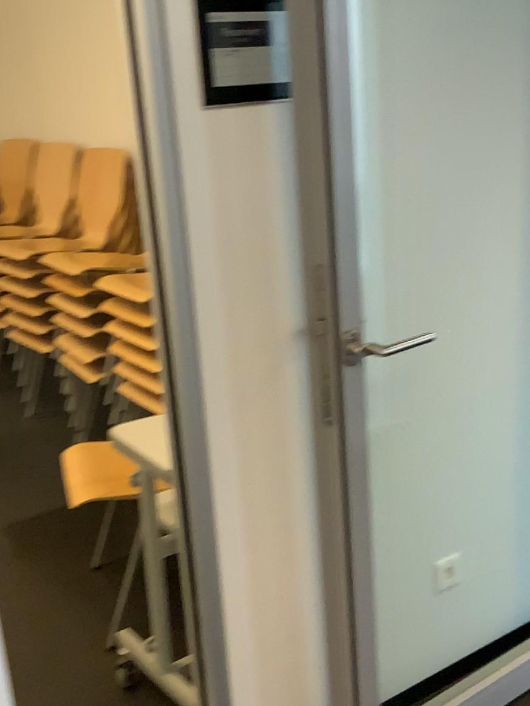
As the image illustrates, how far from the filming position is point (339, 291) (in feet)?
5.96

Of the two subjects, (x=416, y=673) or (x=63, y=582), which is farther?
(x=63, y=582)

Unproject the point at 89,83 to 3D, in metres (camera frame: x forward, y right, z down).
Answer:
(4.44, -0.79, -1.22)

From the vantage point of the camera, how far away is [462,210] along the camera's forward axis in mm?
2181

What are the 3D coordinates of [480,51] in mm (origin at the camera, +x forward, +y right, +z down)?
(2112, 475, -666)

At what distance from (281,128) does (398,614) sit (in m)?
1.23

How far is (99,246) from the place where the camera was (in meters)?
4.04

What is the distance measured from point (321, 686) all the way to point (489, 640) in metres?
0.65

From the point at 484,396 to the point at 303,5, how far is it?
1112 millimetres

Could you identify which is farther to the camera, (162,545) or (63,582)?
(63,582)

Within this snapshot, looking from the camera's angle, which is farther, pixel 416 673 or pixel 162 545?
pixel 416 673

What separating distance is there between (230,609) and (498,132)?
4.01 feet

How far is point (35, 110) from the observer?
4745 millimetres

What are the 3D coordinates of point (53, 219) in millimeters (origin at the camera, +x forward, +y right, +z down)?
(4488, -962, -610)

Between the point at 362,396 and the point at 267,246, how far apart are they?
43cm

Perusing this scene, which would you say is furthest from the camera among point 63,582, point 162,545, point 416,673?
point 63,582

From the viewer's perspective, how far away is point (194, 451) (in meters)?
1.88

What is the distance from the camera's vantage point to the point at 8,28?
15.6ft

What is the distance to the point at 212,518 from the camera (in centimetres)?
194

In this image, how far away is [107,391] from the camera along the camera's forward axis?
11.7ft

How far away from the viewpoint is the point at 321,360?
1.83 metres

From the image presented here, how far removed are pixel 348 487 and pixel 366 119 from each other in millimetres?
752

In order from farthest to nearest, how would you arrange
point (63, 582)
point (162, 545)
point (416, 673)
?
point (63, 582) > point (416, 673) > point (162, 545)
